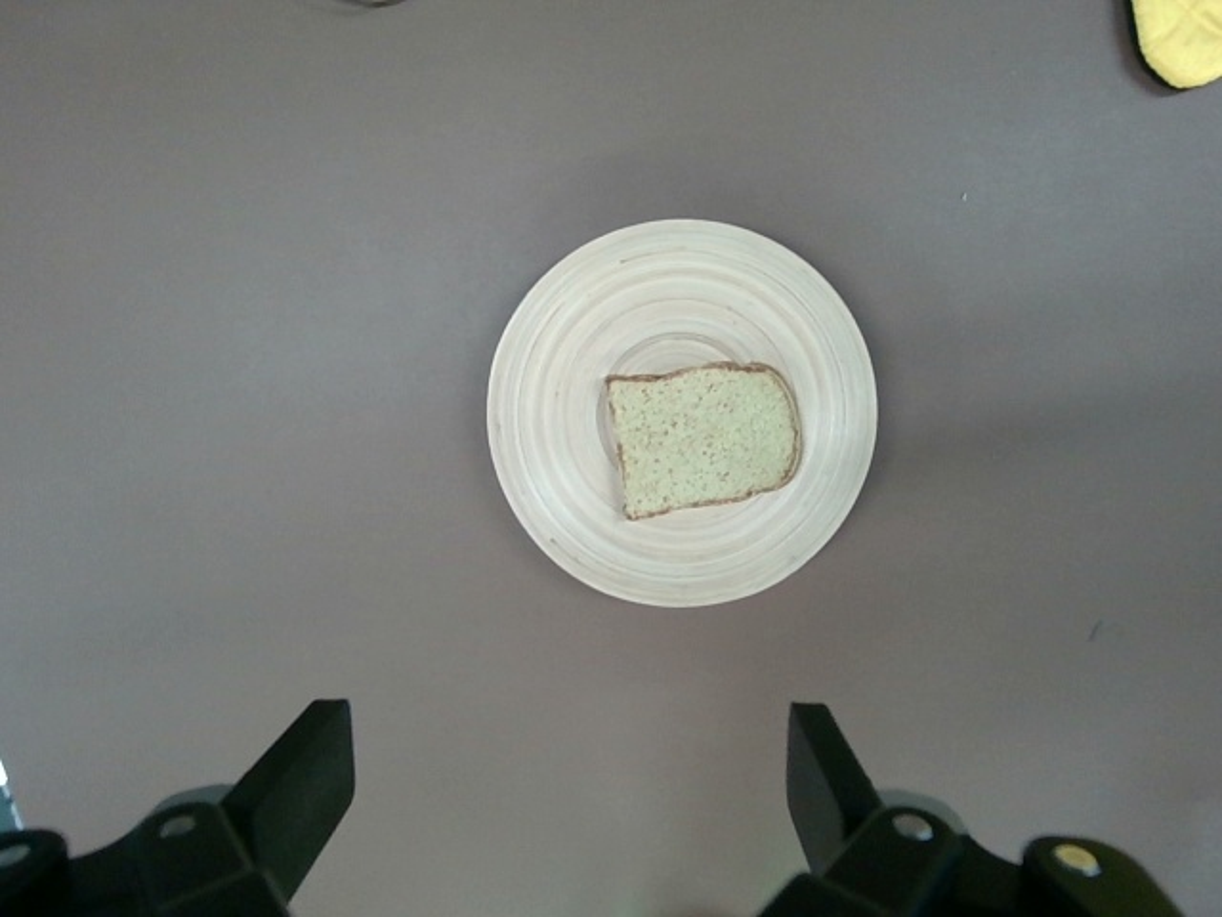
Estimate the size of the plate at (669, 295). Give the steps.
True size ≈ 30.5 cm
Opposite edges: (487, 413), (875, 413)
Apparent size = 875 - 487 = 388 px
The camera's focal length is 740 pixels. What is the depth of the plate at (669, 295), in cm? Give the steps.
Depth = focal length · true size / apparent size = 740 · 30.5 / 388 = 58.2 cm
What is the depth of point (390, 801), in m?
0.706
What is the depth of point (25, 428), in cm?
65.8
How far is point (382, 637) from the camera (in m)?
0.674
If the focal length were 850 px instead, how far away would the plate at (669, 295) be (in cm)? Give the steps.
Depth = focal length · true size / apparent size = 850 · 30.5 / 388 = 66.8 cm
